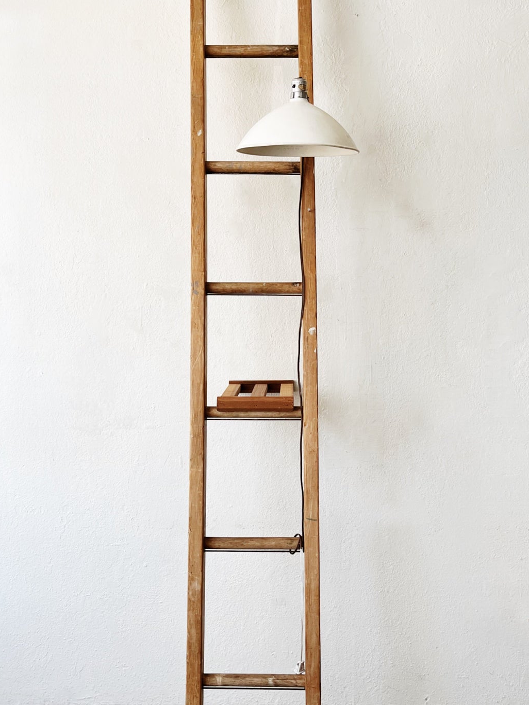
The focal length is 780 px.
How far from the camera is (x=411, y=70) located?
252 centimetres

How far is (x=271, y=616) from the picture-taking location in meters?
2.65

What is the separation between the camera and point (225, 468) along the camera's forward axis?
8.64 feet

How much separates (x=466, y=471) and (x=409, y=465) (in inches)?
7.5

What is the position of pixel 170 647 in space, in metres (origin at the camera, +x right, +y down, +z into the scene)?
(-0.32, 1.00, 2.68)

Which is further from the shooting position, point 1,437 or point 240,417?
point 1,437

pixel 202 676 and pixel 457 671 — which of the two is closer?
pixel 202 676

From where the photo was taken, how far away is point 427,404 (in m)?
2.58

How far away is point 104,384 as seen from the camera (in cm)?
265

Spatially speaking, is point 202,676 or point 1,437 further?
point 1,437

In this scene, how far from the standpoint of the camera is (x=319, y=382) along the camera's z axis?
2.58 metres

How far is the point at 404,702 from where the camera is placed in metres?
2.64

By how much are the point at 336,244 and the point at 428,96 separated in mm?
560

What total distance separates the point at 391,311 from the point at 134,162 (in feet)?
3.21

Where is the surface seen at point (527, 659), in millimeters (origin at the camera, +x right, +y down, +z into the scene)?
(888, 1037, 2610)

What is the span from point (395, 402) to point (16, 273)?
4.38 feet

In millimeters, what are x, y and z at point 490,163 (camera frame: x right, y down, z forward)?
(732, -613, 2517)

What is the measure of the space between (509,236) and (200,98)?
108 cm

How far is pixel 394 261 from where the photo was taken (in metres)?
2.56

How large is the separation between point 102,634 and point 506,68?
2.31 meters

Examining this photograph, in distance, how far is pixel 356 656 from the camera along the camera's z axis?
8.66 ft
